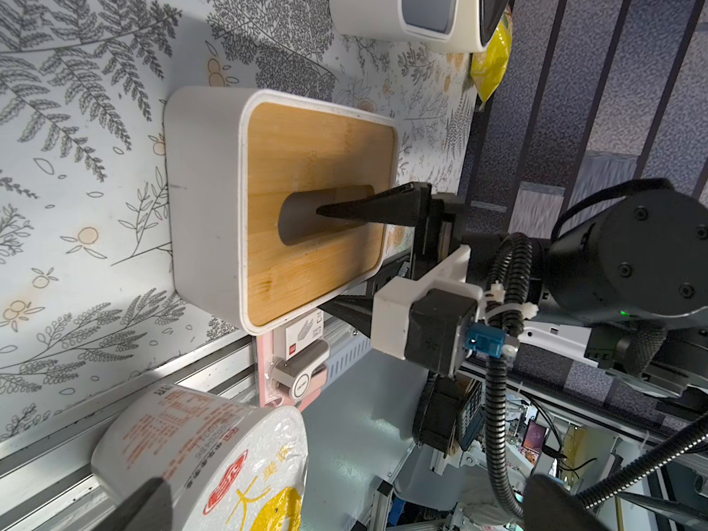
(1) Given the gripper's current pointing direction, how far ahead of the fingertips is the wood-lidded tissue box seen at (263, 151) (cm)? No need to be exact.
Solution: 13 centimeters.
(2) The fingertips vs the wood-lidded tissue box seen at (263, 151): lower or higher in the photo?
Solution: Lower.
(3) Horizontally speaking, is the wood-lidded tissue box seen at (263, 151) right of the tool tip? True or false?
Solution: False.
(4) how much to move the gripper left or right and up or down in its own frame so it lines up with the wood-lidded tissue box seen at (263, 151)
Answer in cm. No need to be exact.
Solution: Left 4 centimeters; up 6 centimeters.
